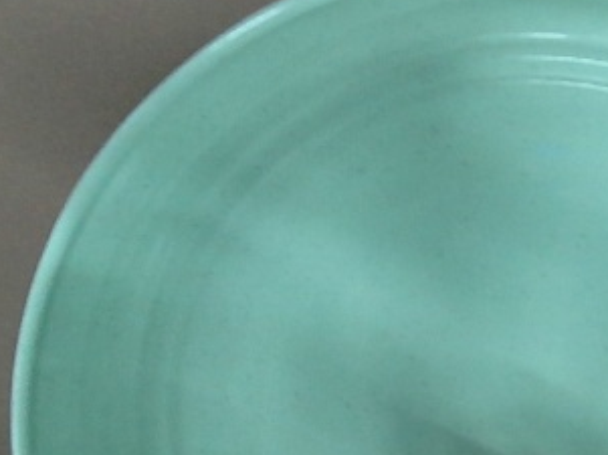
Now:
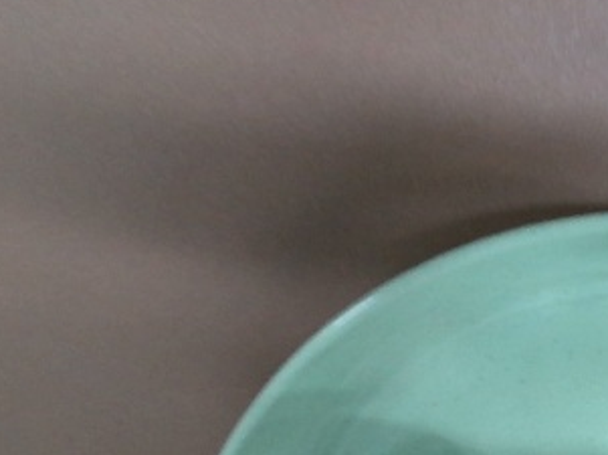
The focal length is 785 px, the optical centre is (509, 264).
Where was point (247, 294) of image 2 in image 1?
[174, 4]
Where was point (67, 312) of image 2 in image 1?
out of view
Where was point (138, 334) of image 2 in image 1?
[42, 28]
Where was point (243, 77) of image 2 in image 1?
out of view
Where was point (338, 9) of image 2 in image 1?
out of view
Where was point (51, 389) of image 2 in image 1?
out of view
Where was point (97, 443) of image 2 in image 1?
out of view
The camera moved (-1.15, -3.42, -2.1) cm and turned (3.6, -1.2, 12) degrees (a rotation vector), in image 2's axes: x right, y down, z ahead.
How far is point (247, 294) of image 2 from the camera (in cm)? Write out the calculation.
Match in image 1: (174, 4)
Lens distortion: small
With the camera's turn undone = (174, 4) rotated by (-3.6, 1.2, -12) degrees = (158, 131)
Parallax in y = 131 − 294 = -163 px
Pixels from centre = 131 − 264 = -133 px
Depth = (focal length × move down − pixels from centre × move ahead) ÷ parallax = (785 × (-3.42) − (-133) × (-2.1)) ÷ (-163) = (-2684.7 − 279.3) ÷ (-163) = -2964 ÷ (-163) = 18.2 cm
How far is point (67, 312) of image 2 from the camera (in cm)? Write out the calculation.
Match in image 1: out of view, so can't triangulate
Estimated depth ≈ 18.3 cm
